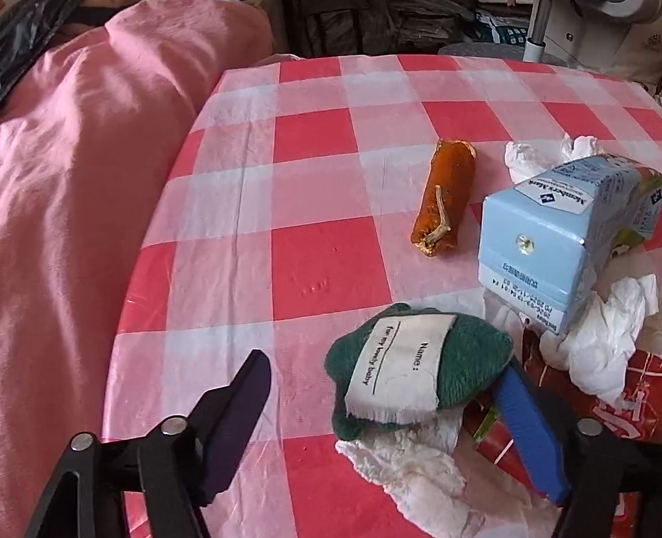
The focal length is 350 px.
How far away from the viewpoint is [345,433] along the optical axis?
11.5cm

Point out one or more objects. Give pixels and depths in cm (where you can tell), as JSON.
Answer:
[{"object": "red snack wrapper", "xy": [661, 406], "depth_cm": 8.4}, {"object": "crumpled tissue", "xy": [421, 475], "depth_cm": 10.7}, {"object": "pink duvet", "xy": [38, 235]}, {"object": "orange-brown roll", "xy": [444, 198], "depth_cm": 17.1}, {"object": "blue milk carton", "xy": [558, 229], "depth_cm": 9.3}, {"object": "red-and-pink checked table", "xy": [312, 246], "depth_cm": 18.1}]

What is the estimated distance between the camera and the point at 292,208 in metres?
0.20

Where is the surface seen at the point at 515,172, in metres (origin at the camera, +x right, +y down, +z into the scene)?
(0.113, -0.060, 0.192)

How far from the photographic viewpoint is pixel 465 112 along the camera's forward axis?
0.24 meters

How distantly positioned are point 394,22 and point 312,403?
1.32 m

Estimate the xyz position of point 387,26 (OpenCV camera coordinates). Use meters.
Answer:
(0.176, -0.878, 1.042)

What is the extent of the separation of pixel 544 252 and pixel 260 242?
138 mm

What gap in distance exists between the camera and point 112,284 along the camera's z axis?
176mm

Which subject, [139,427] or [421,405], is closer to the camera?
[421,405]

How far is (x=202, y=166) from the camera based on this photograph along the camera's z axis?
225mm

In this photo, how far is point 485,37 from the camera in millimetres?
1048

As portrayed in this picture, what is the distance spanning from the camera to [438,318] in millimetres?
113

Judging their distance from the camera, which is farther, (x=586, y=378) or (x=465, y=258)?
(x=465, y=258)

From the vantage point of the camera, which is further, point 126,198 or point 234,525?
point 126,198

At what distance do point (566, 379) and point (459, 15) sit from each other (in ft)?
4.65

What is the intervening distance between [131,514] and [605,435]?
17.9 centimetres

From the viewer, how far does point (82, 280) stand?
0.16 meters
